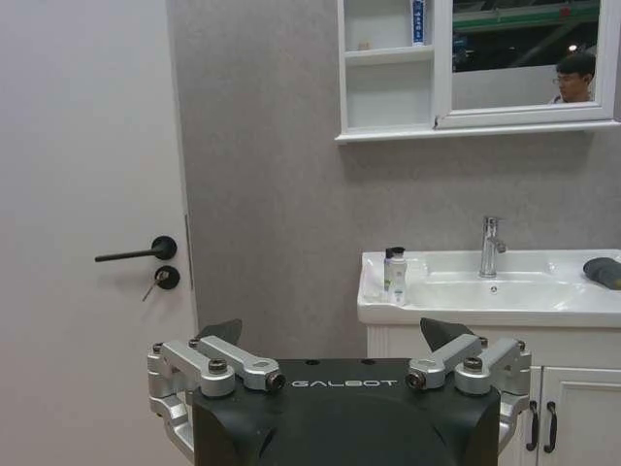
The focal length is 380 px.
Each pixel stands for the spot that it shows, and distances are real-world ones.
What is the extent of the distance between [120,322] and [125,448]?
321mm

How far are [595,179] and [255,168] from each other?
1078 millimetres

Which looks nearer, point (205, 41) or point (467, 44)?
point (467, 44)

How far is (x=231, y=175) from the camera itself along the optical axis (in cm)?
132.5

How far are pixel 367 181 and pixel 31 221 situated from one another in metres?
0.918

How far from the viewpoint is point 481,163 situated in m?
1.208

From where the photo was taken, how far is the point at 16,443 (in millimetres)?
930

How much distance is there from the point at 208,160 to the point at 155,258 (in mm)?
603

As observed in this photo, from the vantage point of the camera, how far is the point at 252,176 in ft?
4.317

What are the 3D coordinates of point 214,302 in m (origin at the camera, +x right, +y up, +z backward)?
(-0.362, -0.238, -1.425)

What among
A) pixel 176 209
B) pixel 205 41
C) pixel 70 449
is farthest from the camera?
pixel 205 41

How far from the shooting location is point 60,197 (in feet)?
2.629

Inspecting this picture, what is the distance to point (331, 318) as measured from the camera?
137.6 cm

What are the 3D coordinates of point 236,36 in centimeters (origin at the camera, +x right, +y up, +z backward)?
(-24.8, 65.8, -123.9)

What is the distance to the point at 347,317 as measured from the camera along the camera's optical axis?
1366 millimetres

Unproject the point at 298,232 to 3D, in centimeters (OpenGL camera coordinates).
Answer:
(-4.8, 2.0, -133.1)

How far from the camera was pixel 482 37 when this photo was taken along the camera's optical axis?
107.4 cm

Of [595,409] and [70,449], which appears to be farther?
[70,449]

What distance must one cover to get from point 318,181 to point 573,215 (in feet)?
2.685

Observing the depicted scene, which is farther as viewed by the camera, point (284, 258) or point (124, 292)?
point (284, 258)

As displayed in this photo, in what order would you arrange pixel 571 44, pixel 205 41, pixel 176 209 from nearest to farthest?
pixel 176 209 → pixel 571 44 → pixel 205 41

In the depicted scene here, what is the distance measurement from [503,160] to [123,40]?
1079 millimetres

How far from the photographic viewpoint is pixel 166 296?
2.705 feet
